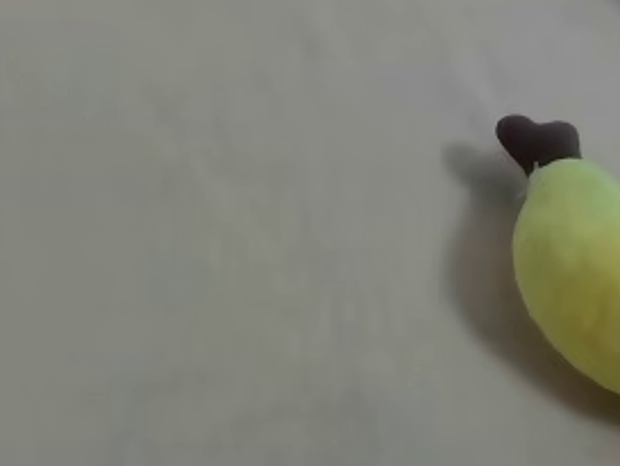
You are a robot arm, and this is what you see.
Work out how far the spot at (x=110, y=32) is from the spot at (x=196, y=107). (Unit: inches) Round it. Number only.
2
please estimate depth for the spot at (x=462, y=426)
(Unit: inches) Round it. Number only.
17
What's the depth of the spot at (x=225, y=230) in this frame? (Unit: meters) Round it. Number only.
0.46
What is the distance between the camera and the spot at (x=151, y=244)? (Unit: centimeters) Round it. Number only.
46
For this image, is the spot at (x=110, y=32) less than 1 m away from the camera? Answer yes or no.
yes
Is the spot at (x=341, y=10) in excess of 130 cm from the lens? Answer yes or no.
no
